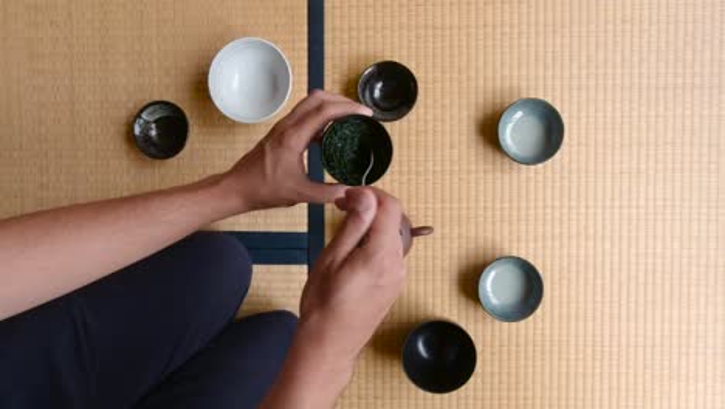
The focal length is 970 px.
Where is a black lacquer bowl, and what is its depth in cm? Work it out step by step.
Pixel: (439, 357)
Edges: (403, 346), (474, 367)
Span in the image = √((474 - 403)² + (367 - 346)²) = 74 px
Actual span ≈ 11.3 cm
Depth = focal length · actual span / span in the image = 970 · 11.3 / 74 = 148.1 cm
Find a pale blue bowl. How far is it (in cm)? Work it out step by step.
Pixel: (530, 130)
Edges: (524, 163), (538, 99)
Span in the image = √((538 - 524)² + (163 - 99)²) = 66 px
Actual span ≈ 9.8 cm
Depth = focal length · actual span / span in the image = 970 · 9.8 / 66 = 144.0 cm
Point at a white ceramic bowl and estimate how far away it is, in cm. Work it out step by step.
Pixel: (250, 79)
Edges: (239, 121), (259, 39)
Span in the image = √((259 - 239)² + (121 - 39)²) = 84 px
Actual span ≈ 13.0 cm
Depth = focal length · actual span / span in the image = 970 · 13.0 / 84 = 150.1 cm
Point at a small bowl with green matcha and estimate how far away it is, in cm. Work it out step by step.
Pixel: (357, 151)
Edges: (332, 123), (380, 177)
Span in the image = √((380 - 332)² + (177 - 123)²) = 72 px
Actual span ≈ 9.7 cm
Depth = focal length · actual span / span in the image = 970 · 9.7 / 72 = 130.7 cm
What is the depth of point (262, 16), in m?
1.503
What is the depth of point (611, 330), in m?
1.475
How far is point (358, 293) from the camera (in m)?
1.113
